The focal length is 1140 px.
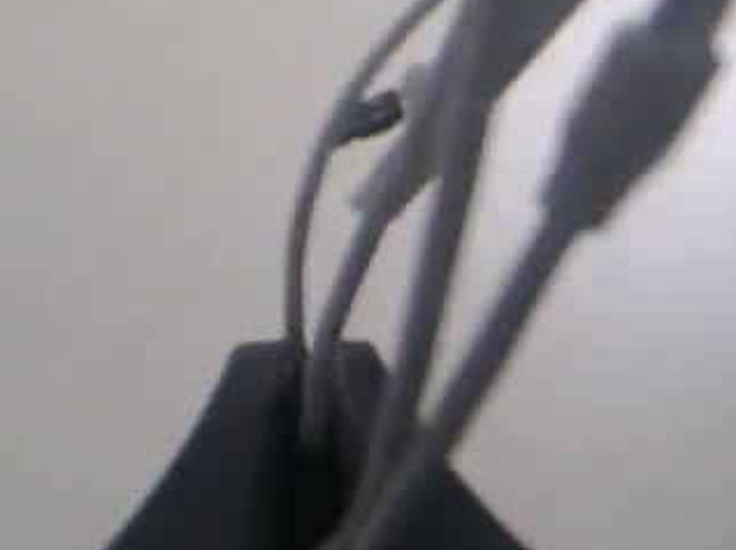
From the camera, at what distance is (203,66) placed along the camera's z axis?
684 millimetres

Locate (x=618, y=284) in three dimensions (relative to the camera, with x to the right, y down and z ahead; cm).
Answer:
(12.6, 0.4, 59.3)

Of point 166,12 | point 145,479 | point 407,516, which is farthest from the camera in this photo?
point 166,12

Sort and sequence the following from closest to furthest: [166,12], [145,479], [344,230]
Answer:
[145,479] < [344,230] < [166,12]

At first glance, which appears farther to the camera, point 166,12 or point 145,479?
point 166,12

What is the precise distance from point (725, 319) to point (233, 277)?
243 millimetres

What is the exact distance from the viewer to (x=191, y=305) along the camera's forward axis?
566mm

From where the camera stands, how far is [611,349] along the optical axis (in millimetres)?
567

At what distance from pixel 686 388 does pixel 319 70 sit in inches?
11.06

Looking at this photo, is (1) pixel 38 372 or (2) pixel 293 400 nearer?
(2) pixel 293 400

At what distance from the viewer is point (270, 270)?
583 millimetres

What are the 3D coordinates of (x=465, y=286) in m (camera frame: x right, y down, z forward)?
(0.049, 0.005, 0.585)

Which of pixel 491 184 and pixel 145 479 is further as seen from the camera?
pixel 491 184

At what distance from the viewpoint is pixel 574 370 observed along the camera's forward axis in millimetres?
558

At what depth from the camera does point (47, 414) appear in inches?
20.51

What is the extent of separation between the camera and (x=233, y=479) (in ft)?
0.295

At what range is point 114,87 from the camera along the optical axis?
0.667m

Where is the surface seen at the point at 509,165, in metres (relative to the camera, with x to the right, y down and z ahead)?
(0.079, -0.061, 0.644)

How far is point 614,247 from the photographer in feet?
2.000

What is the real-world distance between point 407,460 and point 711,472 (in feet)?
1.524

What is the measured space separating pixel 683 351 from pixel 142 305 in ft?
0.858

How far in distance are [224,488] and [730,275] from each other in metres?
0.550

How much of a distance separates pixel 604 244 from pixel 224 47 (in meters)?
0.261
